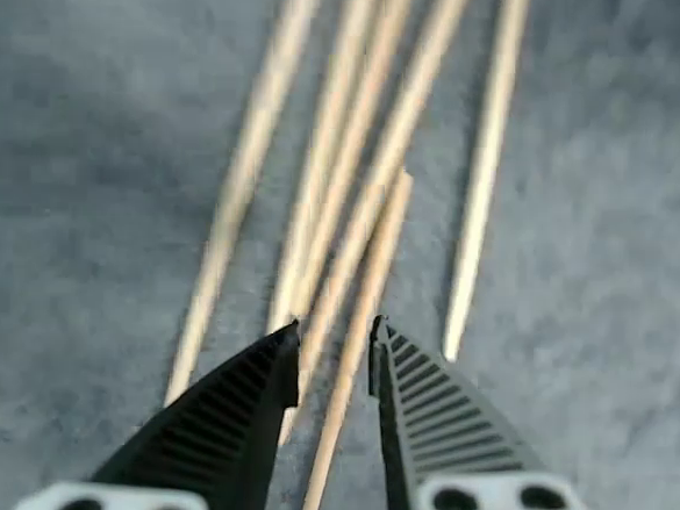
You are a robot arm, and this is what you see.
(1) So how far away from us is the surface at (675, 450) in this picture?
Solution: 0.176 m
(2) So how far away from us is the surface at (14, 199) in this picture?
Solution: 0.188 m
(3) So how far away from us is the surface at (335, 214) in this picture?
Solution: 0.172 m
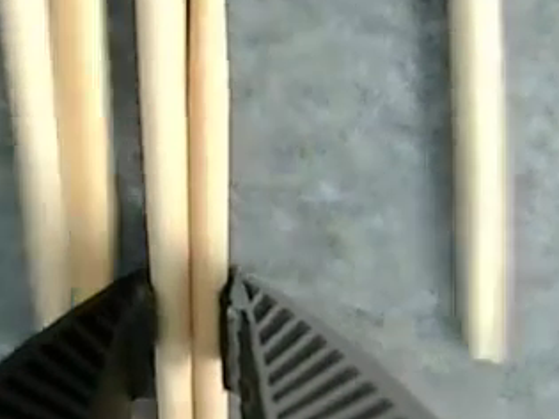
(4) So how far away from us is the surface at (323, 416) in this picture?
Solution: 0.097 m
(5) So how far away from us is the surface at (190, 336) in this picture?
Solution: 0.130 m
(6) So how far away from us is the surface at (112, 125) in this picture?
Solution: 0.117 m
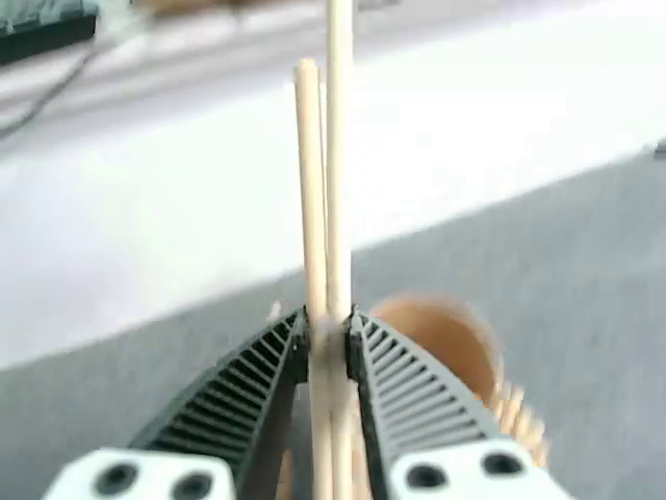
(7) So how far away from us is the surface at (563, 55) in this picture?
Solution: 0.466 m
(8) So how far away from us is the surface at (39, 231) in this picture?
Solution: 0.388 m
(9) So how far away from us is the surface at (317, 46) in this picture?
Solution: 0.360 m
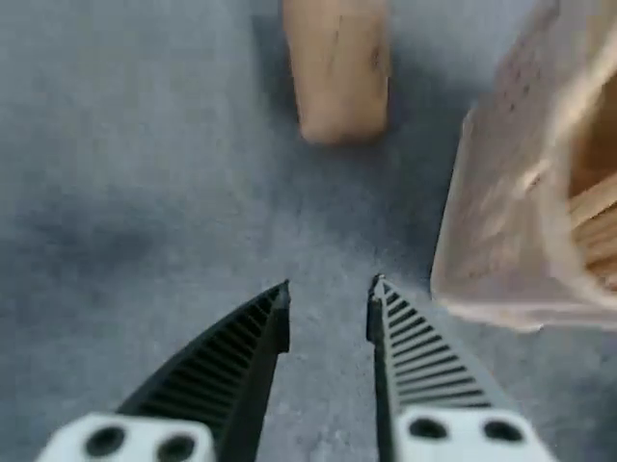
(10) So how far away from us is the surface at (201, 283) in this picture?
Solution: 0.278 m
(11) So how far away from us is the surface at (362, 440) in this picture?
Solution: 0.248 m
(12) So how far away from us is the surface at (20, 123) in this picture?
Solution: 0.321 m
